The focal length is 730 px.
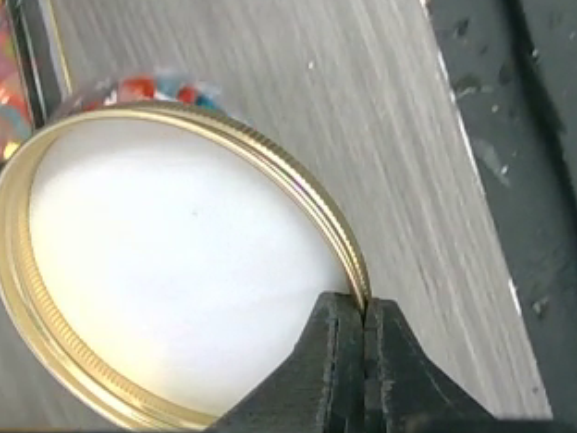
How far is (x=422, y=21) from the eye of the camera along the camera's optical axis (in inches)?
12.78

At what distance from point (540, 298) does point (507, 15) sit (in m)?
0.142

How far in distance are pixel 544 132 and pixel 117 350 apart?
247mm

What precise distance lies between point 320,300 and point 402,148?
0.203 m

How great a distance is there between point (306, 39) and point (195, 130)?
0.674ft

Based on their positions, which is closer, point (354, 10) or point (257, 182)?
point (257, 182)

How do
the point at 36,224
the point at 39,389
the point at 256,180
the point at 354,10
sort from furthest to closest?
the point at 39,389
the point at 354,10
the point at 36,224
the point at 256,180

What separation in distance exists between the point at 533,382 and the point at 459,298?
58mm

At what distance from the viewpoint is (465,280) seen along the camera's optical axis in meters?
0.342

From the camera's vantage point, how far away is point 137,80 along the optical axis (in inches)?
12.40

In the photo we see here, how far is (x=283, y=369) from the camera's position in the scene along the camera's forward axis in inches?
4.07

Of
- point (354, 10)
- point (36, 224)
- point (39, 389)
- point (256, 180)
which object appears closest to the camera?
point (256, 180)

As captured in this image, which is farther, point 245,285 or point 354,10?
point 354,10

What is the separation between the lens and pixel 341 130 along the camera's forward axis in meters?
0.332

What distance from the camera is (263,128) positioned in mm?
331

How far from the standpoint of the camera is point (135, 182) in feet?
0.479

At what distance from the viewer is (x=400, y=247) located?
340 millimetres

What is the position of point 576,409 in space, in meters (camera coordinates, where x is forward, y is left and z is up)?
(0.363, -0.150, -0.101)

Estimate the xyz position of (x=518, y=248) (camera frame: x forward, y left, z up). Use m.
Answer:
(0.354, -0.116, -0.016)

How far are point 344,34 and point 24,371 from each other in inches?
8.30

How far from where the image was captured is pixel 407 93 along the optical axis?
329 mm

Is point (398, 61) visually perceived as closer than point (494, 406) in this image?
Yes

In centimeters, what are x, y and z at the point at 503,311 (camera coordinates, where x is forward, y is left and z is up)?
(34.4, -10.5, -4.6)
